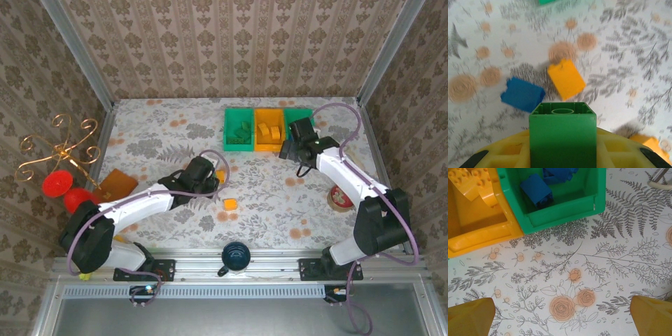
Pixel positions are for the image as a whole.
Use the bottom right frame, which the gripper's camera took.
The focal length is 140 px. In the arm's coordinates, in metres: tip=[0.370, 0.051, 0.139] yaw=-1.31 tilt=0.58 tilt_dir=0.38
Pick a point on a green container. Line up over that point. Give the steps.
Green container: at (563, 210)
Where the gripper would land: (568, 285)
Offset right in the image ≈ -0.001 m
Offset up in the image ≈ 0.104 m
Image right, in the arm's axes = (cos(yaw), sin(yaw)) = (cos(-1.31), sin(-1.31)) = (0.258, -0.966)
Image up, in the arm's axes = (-sin(yaw), cos(yaw)) = (0.966, 0.258)
Move = offset right * image right + offset up * image up = -0.001 * (0.258, -0.966) + 0.104 * (0.966, 0.258) = (0.100, 0.028) m
Target = tip + move = (0.370, 0.051) + (0.100, 0.028) = (0.470, 0.079) m
Length of the move = sqrt(0.100^2 + 0.028^2) = 0.104 m
Lined up before the move (within 0.02 m)? 0.104 >= 0.02, so no
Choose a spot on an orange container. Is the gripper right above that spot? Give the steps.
Orange container: at (479, 236)
Where the gripper would land: (568, 285)
Offset right in the image ≈ -0.118 m
Offset up in the image ≈ 0.072 m
Image right, in the arm's axes = (cos(yaw), sin(yaw)) = (cos(-1.31), sin(-1.31)) = (0.258, -0.966)
Image up, in the arm's axes = (-sin(yaw), cos(yaw)) = (0.966, 0.258)
Move = offset right * image right + offset up * image up = -0.118 * (0.258, -0.966) + 0.072 * (0.966, 0.258) = (0.039, 0.133) m
Target = tip + move = (0.370, 0.051) + (0.039, 0.133) = (0.409, 0.184) m
Length of the move = sqrt(0.039^2 + 0.133^2) = 0.139 m
Lined up (within 0.02 m)? 0.139 >= 0.02, so no
